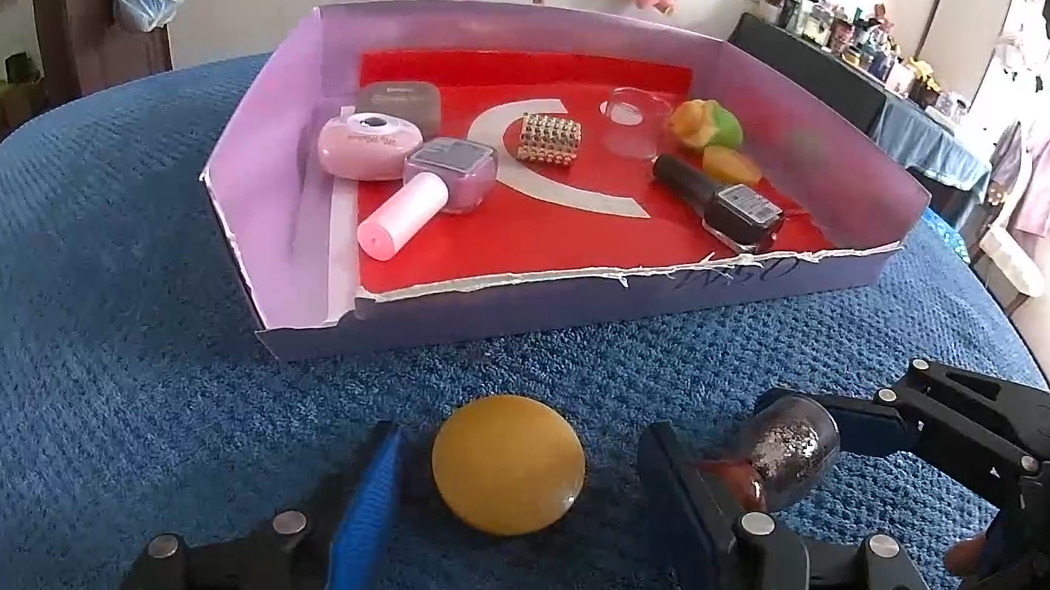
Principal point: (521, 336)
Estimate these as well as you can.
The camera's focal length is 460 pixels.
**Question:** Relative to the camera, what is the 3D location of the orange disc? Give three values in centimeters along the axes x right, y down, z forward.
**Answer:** (12.2, -8.9, 23.8)

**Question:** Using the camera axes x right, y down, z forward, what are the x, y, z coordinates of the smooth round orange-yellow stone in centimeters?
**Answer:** (-0.3, 3.5, 10.3)

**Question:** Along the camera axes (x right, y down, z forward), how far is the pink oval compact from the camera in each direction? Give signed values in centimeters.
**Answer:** (-6.7, -7.6, 18.7)

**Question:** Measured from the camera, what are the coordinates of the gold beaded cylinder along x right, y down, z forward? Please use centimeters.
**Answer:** (1.5, -9.1, 22.0)

